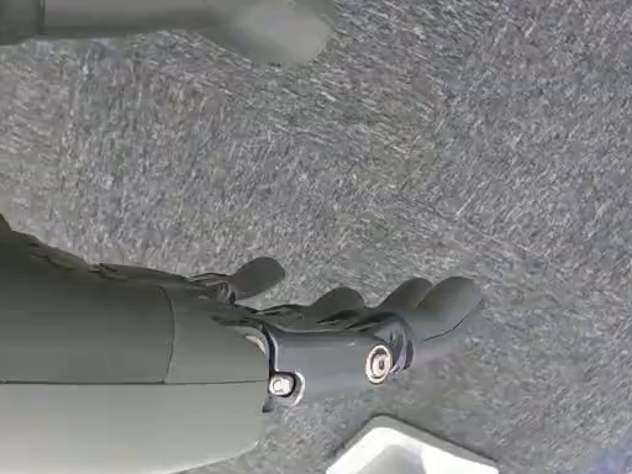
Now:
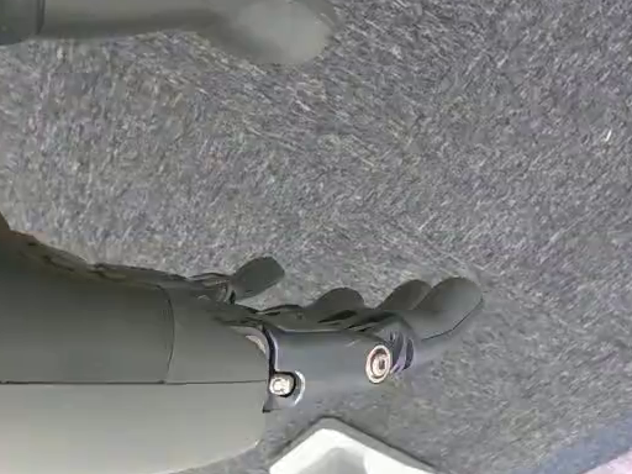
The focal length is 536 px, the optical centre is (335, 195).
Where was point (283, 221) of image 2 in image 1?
[318, 217]
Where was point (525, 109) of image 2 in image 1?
[558, 77]
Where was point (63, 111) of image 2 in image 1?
[93, 127]
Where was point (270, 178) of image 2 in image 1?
[302, 174]
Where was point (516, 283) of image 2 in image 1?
[564, 261]
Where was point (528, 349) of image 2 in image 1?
[583, 330]
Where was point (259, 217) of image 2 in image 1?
[294, 215]
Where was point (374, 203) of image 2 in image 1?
[409, 190]
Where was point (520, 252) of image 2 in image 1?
[566, 228]
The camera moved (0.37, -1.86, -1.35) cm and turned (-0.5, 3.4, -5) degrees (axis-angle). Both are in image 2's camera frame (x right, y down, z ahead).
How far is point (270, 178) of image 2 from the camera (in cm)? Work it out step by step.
In image 1: (302, 174)
Lens distortion: small
Without the rotation = (302, 174) rotated by (0.5, -3.4, 5) degrees = (272, 165)
Shift in y = 165 - 178 = -13 px
Pixels from centre = 165 - 195 = -30 px
Depth = (focal length × move down - pixels from centre × move ahead) / shift = (536 × (-1.86) - (-30) × (-1.35)) / (-13) = (-996.96 - 40.5) / (-13) = -1037.46 / (-13) = 79.8 cm
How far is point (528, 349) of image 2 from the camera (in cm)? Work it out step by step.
In image 1: (583, 330)
Lens distortion: small
Without the rotation = (583, 330) rotated by (0.5, -3.4, 5) degrees = (533, 341)
Shift in y = 341 - 349 = -8 px, too small to triangulate
Depth by eye ≈ 92.3 cm
